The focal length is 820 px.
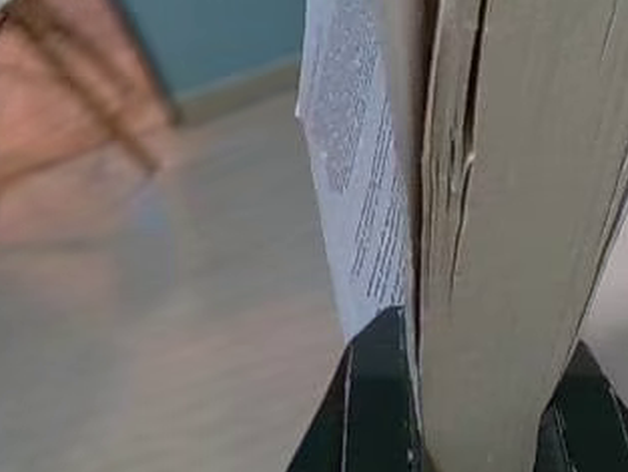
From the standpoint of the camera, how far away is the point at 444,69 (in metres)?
0.06

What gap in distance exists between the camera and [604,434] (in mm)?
71

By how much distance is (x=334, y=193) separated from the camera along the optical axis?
17.0cm

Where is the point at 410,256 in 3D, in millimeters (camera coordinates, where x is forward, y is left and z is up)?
(69, -8, -2)

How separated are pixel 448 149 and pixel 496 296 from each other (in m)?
0.01

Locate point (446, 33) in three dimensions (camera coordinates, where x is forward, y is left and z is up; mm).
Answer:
(60, -10, 15)

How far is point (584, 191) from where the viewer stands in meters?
0.06

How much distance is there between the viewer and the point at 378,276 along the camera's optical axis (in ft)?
0.43

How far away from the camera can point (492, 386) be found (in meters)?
0.07

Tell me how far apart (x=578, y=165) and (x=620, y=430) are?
0.03 meters

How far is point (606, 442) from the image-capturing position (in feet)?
0.23

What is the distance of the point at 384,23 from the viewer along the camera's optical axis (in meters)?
0.06

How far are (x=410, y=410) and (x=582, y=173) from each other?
2.7 centimetres

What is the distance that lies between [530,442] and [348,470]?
0.02m

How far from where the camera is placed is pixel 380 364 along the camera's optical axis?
0.261 ft

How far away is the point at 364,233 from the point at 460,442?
72 millimetres

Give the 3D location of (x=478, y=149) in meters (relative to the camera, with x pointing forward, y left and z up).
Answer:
(0.062, -0.013, 0.007)
